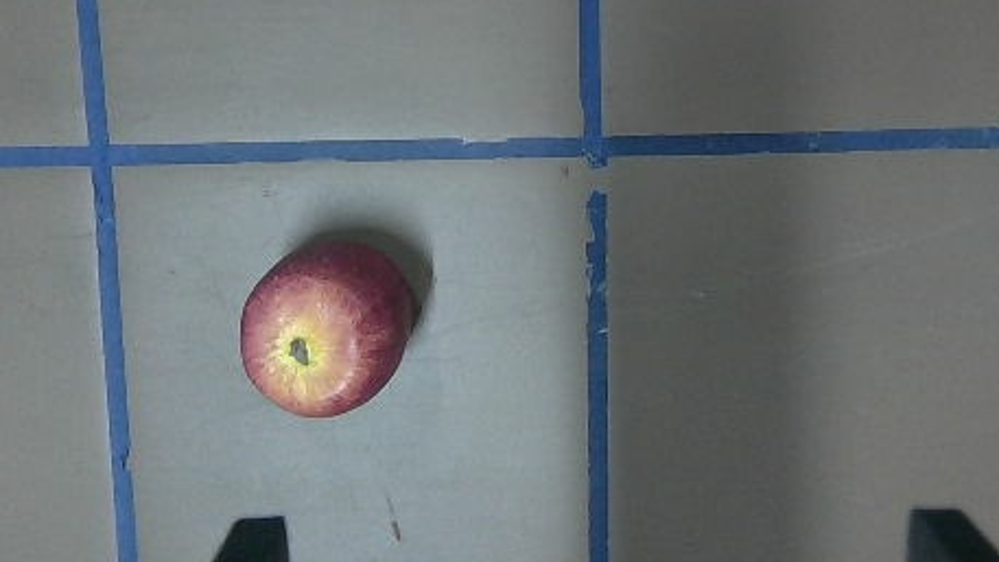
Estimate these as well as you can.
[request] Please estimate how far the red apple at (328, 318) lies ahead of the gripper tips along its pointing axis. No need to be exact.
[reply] About 273 millimeters along the axis.
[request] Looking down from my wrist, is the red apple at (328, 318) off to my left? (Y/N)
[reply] Y
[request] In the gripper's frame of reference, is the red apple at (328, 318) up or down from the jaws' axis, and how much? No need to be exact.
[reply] Move the gripper 37 millimeters down.
